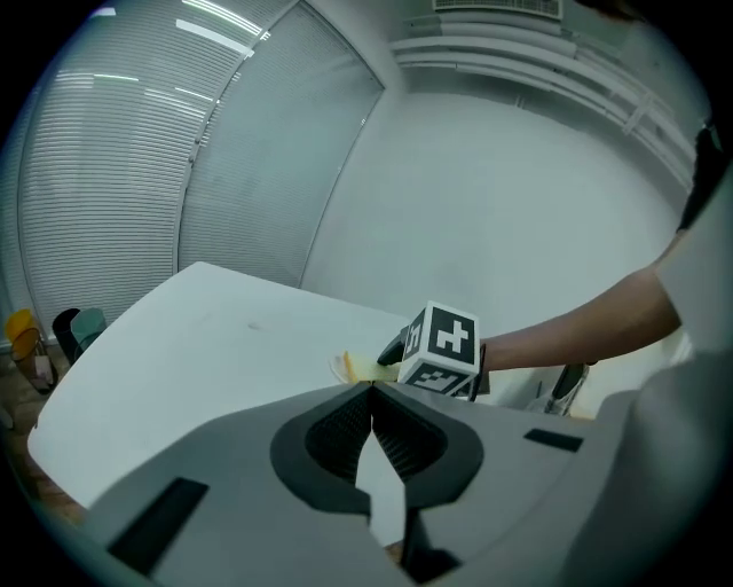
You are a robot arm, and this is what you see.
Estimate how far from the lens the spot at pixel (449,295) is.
120 cm.
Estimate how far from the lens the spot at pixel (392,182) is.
133 cm.
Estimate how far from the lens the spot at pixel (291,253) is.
143 cm.
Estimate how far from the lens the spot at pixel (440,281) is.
123 cm.
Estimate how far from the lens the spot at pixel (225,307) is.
31 cm.
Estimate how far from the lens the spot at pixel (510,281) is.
98 cm.
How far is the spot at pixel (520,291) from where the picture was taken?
95 cm.
